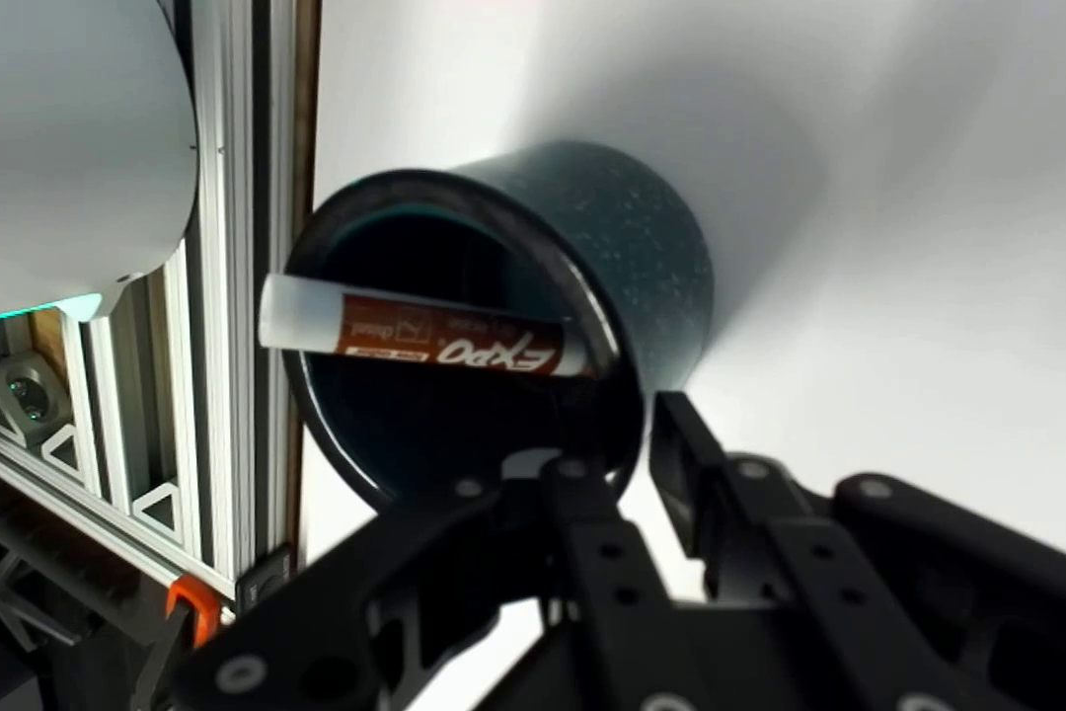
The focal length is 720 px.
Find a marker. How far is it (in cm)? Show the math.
Pixel: (427, 321)
Edge pixels: (426, 363), (432, 300)
Size in the image = √((432 − 426)² + (363 − 300)²) = 63 px
Real size ≈ 1.7 cm
Distance = focal length × real size ÷ size in the image = 720 × 1.7 ÷ 63 = 19.4 cm
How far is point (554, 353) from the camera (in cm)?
20.4
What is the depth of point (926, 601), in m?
0.108
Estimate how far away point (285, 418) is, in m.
0.347
